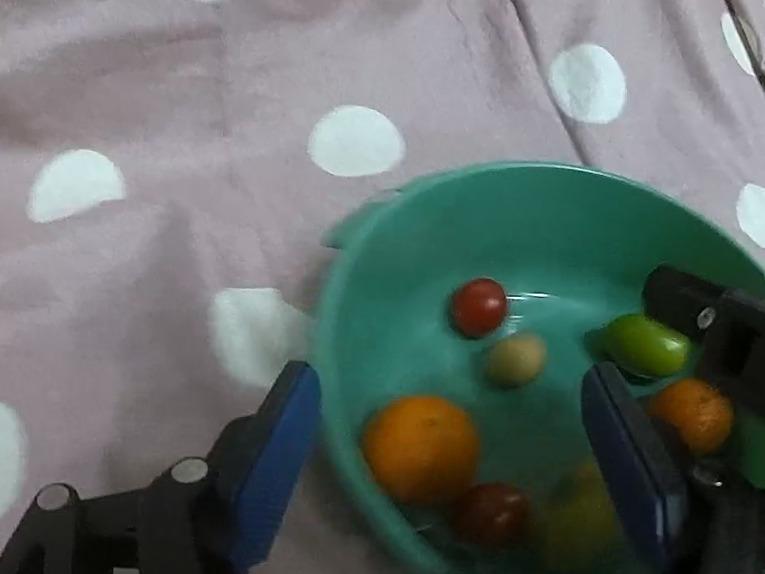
In reality, the small yellow-brown round fruit at [517, 361] is 2.8 cm wide.
Taking depth into account, the small yellow-brown round fruit at [517, 361] and the green bowl at [571, 243] are 7.1 cm apart.
From where the picture was taken, the green bowl at [571, 243] is about 26.0 cm away.
